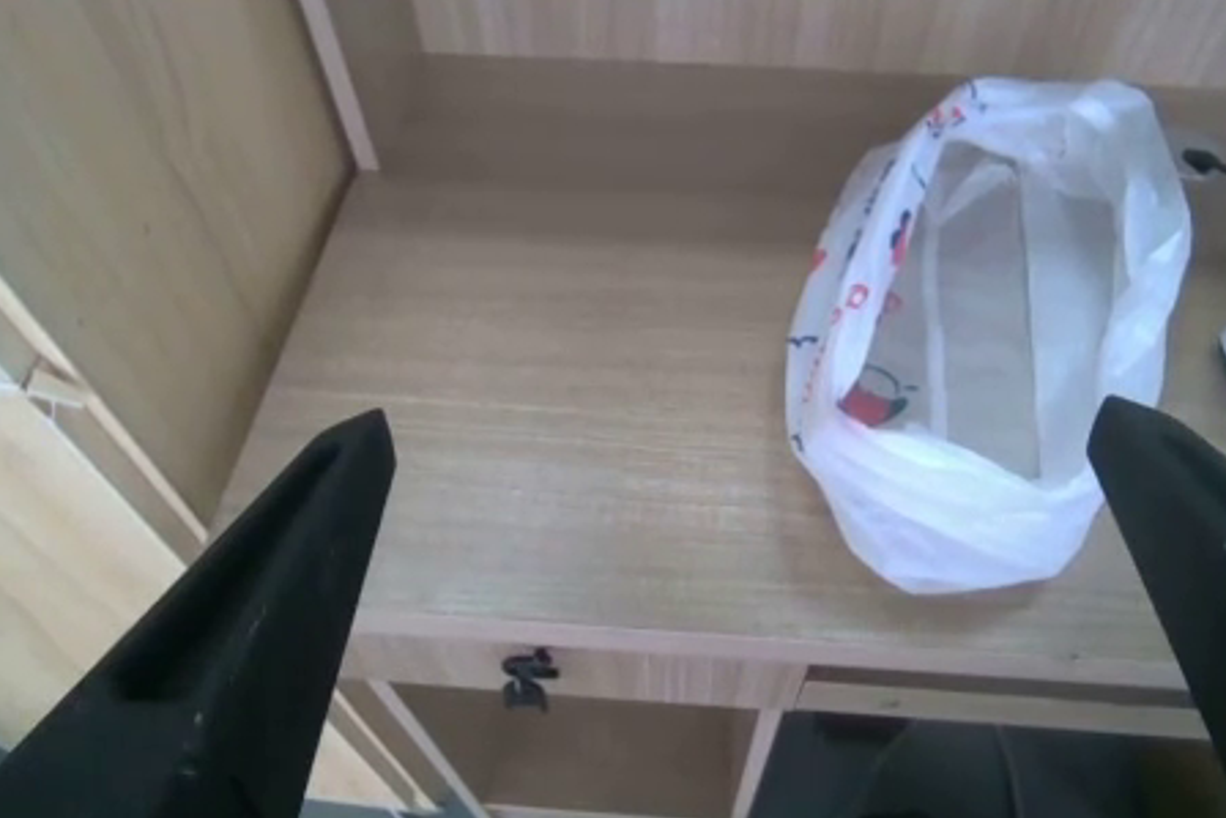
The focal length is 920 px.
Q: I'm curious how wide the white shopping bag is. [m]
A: 0.18
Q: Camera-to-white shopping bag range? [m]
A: 0.53
